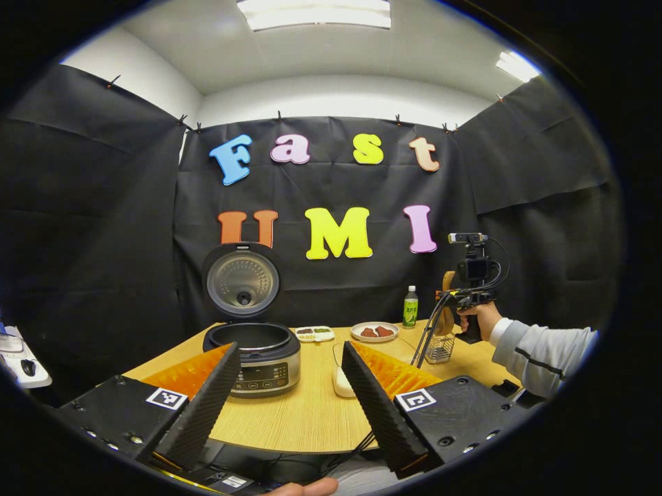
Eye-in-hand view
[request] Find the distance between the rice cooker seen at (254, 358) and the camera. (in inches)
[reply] Roughly 14.7 inches.
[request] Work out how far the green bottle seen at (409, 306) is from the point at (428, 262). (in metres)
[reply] Roughly 0.354 metres.
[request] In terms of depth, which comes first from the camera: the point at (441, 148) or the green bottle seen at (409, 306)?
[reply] The green bottle seen at (409, 306).
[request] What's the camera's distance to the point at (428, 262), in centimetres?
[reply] Roughly 114.3 centimetres.
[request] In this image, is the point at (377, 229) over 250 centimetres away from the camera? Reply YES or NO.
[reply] NO.
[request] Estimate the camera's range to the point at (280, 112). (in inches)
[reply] Roughly 49.8 inches.
